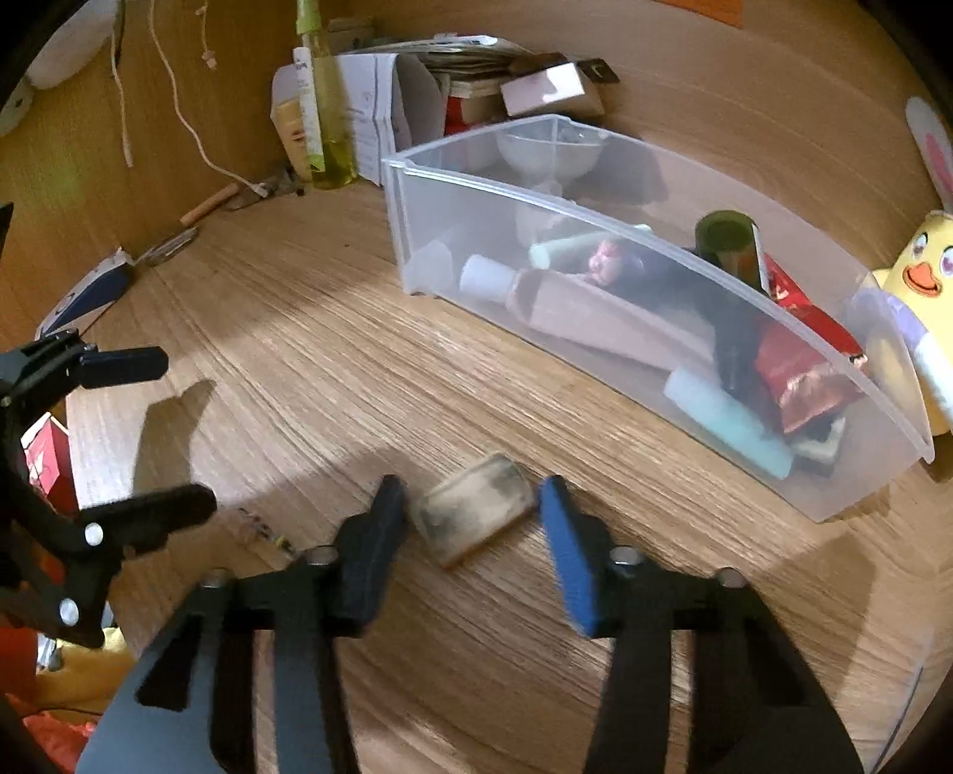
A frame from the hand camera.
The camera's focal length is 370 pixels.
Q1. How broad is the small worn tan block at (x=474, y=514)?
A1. ~2.4 cm.

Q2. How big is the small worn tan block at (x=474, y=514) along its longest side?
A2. ~3.9 cm.

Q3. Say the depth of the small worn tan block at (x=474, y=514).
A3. ~11.4 cm.

